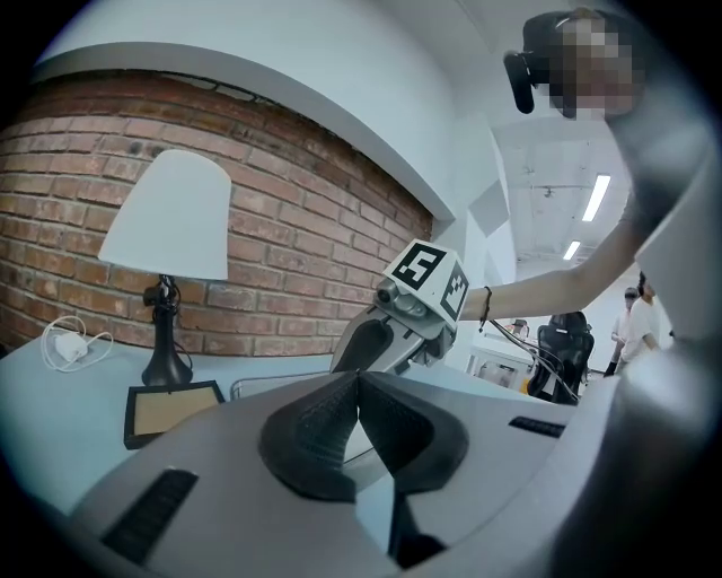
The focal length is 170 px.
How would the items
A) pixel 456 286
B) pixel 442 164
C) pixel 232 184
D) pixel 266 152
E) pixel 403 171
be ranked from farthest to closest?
pixel 442 164
pixel 403 171
pixel 266 152
pixel 232 184
pixel 456 286

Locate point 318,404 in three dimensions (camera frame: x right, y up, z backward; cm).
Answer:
(-1.8, -5.2, -6.8)

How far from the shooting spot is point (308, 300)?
0.470 metres

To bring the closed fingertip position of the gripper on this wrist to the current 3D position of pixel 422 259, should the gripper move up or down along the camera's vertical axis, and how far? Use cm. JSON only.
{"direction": "up", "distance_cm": 8.7}

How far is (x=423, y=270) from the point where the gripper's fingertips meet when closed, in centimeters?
11.4

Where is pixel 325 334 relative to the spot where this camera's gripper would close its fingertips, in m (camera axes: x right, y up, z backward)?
(-0.111, -0.088, -0.408)

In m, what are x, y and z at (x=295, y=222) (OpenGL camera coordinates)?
(-0.167, 0.176, -0.417)

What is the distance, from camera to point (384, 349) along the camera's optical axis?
173mm

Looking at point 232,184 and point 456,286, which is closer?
point 456,286

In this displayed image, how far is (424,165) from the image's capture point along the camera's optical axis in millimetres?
535

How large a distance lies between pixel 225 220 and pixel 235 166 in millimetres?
205

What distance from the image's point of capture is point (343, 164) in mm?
478

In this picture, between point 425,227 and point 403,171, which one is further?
point 425,227

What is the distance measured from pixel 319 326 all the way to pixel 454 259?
0.431m

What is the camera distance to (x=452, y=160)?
70.6 cm

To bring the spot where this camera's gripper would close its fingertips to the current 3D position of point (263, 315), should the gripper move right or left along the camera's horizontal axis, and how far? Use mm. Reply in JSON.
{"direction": "left", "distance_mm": 247}

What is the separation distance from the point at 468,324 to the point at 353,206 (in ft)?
2.751

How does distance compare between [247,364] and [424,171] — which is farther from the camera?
[424,171]

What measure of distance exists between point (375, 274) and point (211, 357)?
1.816ft

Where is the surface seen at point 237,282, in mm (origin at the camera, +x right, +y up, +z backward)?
(-281, 16, -348)

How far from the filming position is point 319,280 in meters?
0.484

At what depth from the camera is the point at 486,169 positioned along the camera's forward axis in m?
0.614

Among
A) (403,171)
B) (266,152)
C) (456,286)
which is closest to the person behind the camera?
(456,286)

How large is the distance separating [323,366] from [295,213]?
1.397ft

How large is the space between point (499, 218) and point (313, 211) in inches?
41.20

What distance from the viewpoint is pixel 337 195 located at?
0.485 m

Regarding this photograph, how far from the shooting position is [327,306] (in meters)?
0.510
